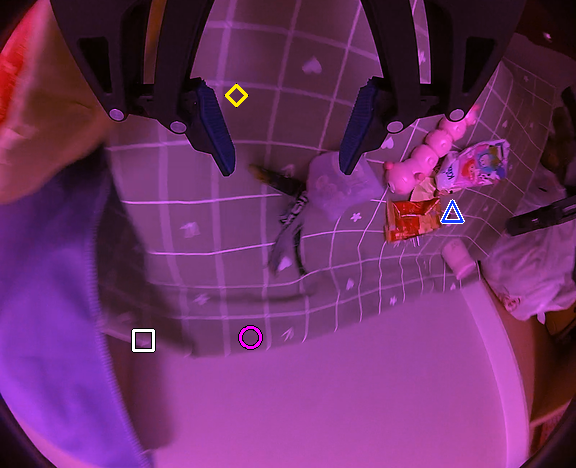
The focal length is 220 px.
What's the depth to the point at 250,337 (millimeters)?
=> 221
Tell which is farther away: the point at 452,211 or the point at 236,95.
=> point at 452,211
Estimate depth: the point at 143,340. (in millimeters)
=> 158
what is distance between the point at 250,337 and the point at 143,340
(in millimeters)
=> 115
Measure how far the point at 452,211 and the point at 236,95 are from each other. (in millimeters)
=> 341
